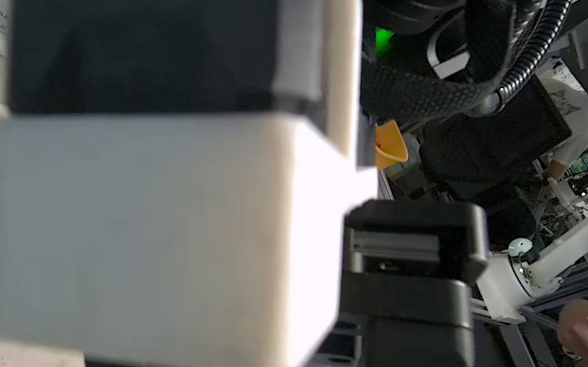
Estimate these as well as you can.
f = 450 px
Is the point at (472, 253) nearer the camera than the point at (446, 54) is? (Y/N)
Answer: Y
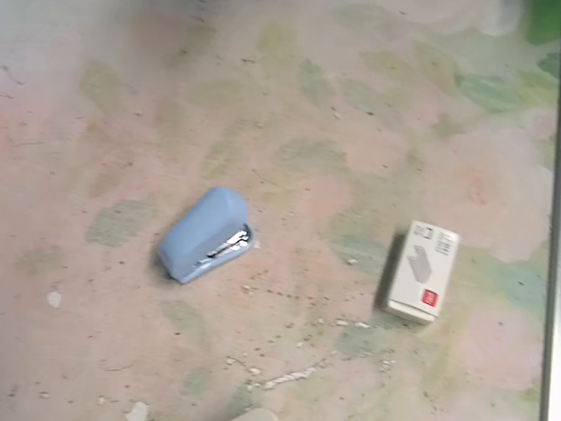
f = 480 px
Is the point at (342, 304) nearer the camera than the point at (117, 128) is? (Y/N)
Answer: Y
